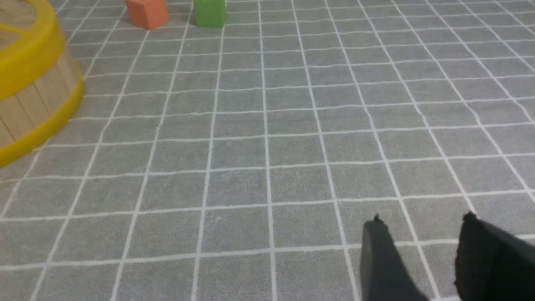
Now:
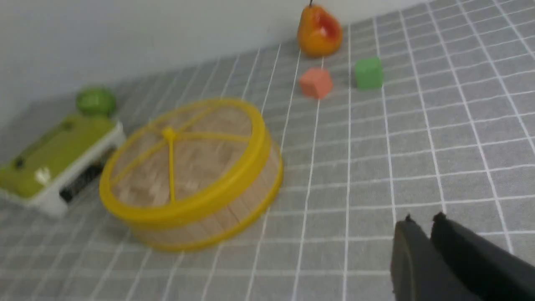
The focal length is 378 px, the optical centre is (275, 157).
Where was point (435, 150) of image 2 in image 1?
[267, 89]
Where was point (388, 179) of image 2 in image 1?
[210, 113]
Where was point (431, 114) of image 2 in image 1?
[268, 57]
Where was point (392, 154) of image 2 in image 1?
[220, 91]
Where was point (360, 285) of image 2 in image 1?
[150, 227]
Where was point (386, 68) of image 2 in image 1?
[231, 11]
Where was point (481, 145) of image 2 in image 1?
[313, 88]
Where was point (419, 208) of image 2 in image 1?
[239, 144]
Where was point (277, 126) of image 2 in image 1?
[88, 51]
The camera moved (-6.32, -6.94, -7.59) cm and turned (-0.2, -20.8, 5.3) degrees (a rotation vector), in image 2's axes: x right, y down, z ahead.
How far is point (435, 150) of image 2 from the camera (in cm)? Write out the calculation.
In image 1: (267, 89)
Lens distortion: small
With the camera's turn undone = (267, 89) rotated by (0.2, 20.8, -5.3) degrees = (402, 78)
Shift in y = 78 - 150 = -72 px
Pixels from centre = 78 - 157 = -79 px
Depth = (focal length · move down - pixels from centre · move ahead) / shift = (378 · (-6.94) - (-79) · (-7.59)) / (-72) = (-2623.32 - 599.61) / (-72) = -3222.93 / (-72) = 44.8 cm
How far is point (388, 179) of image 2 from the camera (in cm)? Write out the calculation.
In image 1: (210, 113)
Lens distortion: small
With the camera's turn undone = (210, 113) rotated by (0.2, 20.8, -5.3) degrees = (345, 111)
Shift in y = 111 - 179 = -68 px
Pixels from centre = 111 - 157 = -46 px
Depth = (focal length · move down - pixels from centre · move ahead) / shift = (378 · (-6.94) - (-46) · (-7.59)) / (-68) = (-2623.32 - 349.14) / (-68) = -2972.46 / (-68) = 43.7 cm
